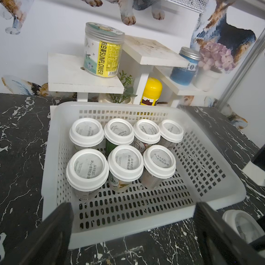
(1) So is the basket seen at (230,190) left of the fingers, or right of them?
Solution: right
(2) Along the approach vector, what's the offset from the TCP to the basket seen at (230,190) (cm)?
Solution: 15.3
